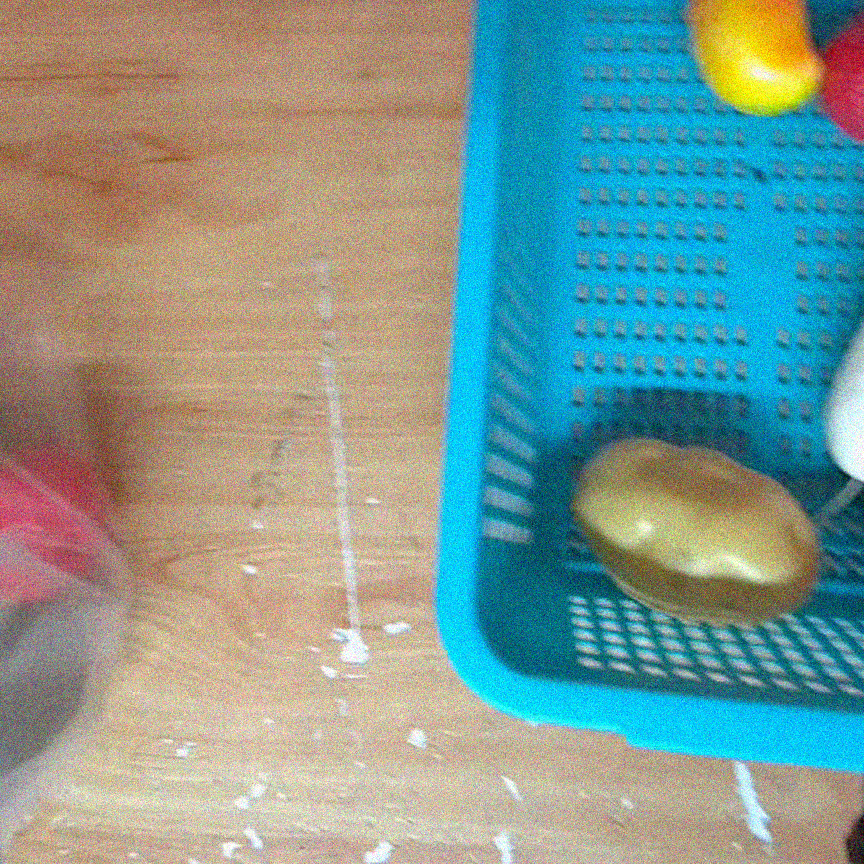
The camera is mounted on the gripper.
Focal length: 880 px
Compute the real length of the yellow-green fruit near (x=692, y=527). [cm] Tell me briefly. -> I'd put the yellow-green fruit near (x=692, y=527) at 9.3 centimetres.
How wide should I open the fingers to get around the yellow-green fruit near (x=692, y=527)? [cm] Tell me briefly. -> Looks like 6.3 centimetres.
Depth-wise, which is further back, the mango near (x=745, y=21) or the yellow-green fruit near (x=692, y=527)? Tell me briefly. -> The mango is further.
